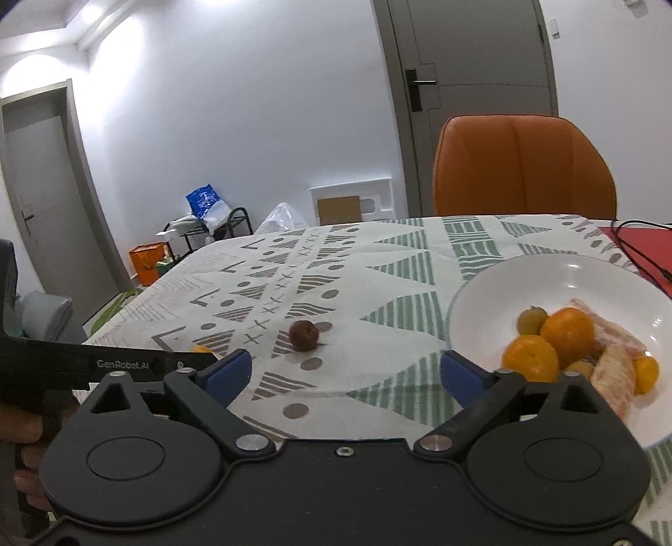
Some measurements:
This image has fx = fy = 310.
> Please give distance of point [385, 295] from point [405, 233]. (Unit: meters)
0.165 m.
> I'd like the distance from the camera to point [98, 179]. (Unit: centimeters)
197.1 cm.
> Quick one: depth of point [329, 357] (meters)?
0.249 m.
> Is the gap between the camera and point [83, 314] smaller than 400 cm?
Yes.
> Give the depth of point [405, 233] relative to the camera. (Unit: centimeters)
43.8 cm.
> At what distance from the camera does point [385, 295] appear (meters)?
0.302 m.
